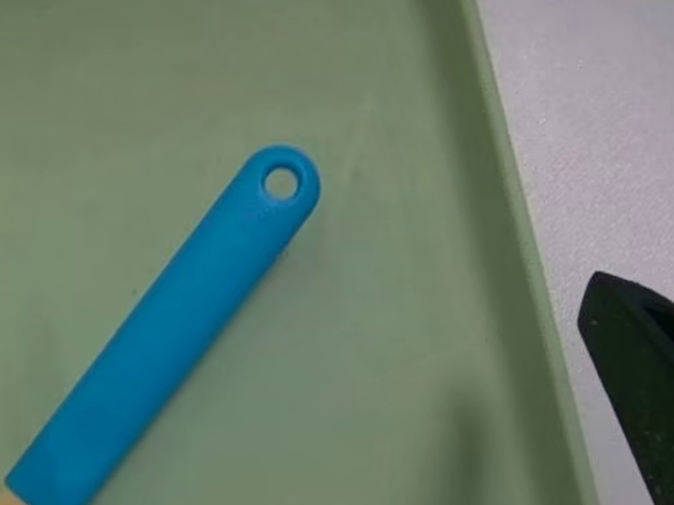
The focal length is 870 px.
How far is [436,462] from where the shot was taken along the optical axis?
16.2 centimetres

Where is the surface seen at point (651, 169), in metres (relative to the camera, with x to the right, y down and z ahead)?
(0.059, -0.015, 0.176)

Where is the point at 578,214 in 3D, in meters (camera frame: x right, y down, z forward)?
(0.045, -0.007, 0.174)

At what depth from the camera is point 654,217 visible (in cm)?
17.5

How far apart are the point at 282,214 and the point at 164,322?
27 mm

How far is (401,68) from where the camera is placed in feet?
0.565

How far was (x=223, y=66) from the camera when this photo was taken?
0.168 metres

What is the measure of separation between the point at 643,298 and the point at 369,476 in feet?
0.211

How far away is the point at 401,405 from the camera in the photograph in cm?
16.3

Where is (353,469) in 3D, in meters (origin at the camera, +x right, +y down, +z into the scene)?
(0.003, 0.040, 0.160)

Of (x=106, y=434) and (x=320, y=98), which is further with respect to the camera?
(x=320, y=98)

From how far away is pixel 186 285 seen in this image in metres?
0.143

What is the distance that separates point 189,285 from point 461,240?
55mm

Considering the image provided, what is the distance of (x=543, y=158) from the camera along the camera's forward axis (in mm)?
174

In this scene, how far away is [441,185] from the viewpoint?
0.557 ft

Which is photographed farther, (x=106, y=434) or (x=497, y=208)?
(x=497, y=208)

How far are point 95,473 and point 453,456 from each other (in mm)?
66

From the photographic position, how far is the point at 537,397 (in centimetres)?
16.5

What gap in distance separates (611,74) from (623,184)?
0.070ft

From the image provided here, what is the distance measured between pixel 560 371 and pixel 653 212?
0.037 metres
